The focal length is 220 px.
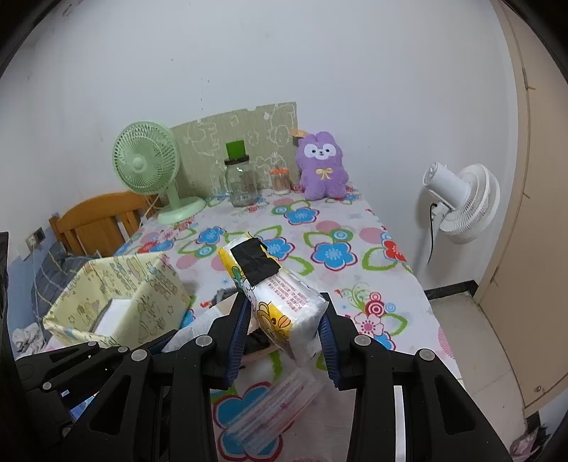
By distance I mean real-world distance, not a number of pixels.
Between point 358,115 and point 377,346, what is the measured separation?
716mm

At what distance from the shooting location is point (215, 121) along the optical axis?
0.616 meters

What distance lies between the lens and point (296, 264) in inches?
14.56

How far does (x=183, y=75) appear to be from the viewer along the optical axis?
20.26 inches

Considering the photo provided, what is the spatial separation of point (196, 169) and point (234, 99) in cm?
28.1

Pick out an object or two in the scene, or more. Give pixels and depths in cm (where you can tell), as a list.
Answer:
- clear plastic packet [270, 409]
- table [320, 227]: 46.5 cm

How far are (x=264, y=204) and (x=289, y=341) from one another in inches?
21.71

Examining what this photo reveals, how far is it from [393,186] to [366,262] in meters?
0.510

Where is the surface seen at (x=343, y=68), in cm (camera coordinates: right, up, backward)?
(19.1, 54.8, -50.3)

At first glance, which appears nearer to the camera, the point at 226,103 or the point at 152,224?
the point at 226,103

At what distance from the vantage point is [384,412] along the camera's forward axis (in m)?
0.042

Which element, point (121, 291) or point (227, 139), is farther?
point (227, 139)

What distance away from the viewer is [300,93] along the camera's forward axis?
0.562 metres

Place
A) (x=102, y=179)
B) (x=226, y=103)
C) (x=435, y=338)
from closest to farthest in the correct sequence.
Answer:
(x=435, y=338), (x=226, y=103), (x=102, y=179)

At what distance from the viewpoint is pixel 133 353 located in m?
0.063

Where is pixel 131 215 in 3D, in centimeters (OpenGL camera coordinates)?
(-64.6, 12.0, -76.9)

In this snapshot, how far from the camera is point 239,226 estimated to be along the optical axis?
1.706ft

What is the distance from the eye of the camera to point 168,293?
0.845 feet
